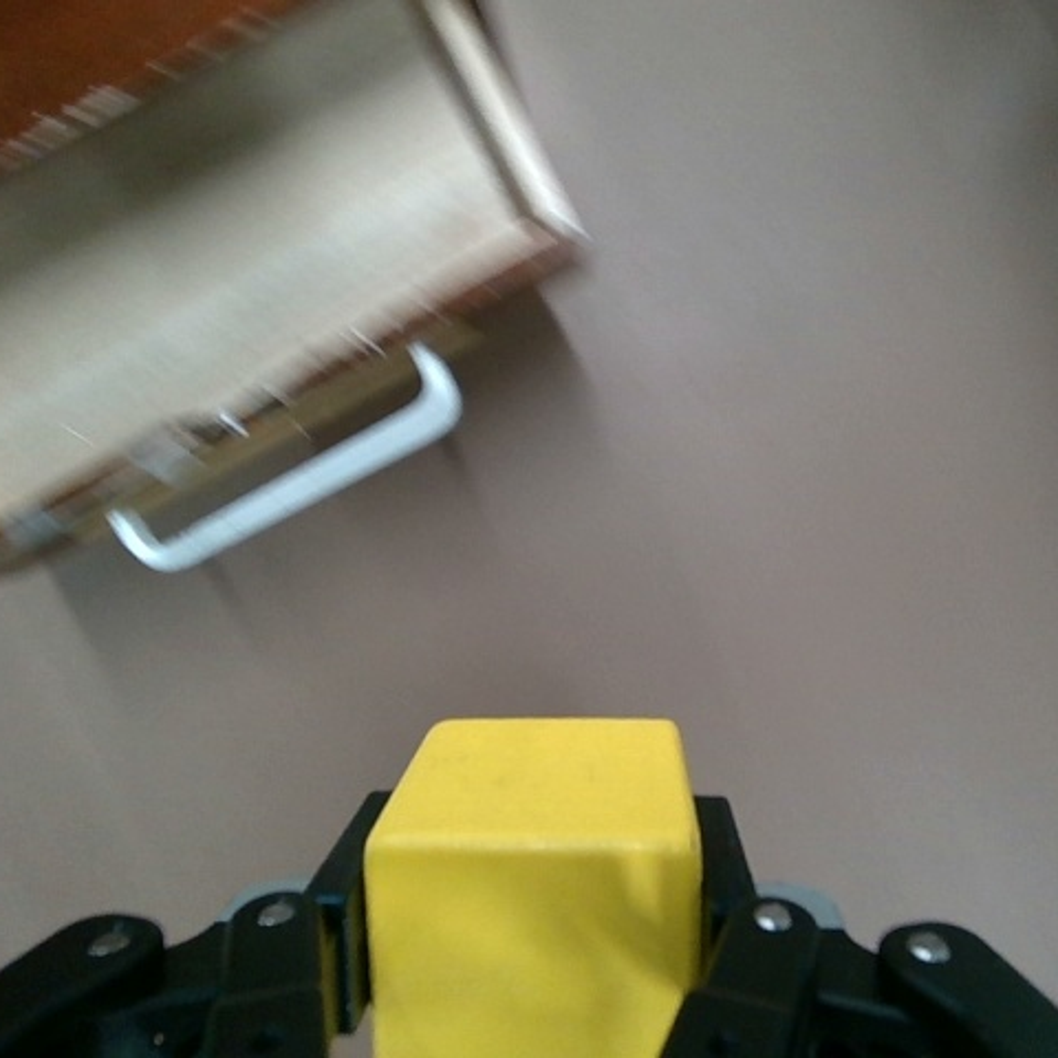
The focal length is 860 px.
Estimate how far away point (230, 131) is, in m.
0.40
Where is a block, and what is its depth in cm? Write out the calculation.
Pixel: (532, 854)
Edges: (366, 888), (699, 888)
Size in the image = 699 − 366 = 333 px
Actual size ≈ 4.8 cm
Distance from the camera = focal length × actual size ÷ size in the image = 860 × 4.8 ÷ 333 = 12.4 cm
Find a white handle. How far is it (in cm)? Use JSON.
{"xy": [435, 408], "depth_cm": 38.9}
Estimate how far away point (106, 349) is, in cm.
40.5
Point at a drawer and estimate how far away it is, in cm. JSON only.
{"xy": [199, 285], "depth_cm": 40.2}
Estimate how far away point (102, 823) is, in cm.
53.8
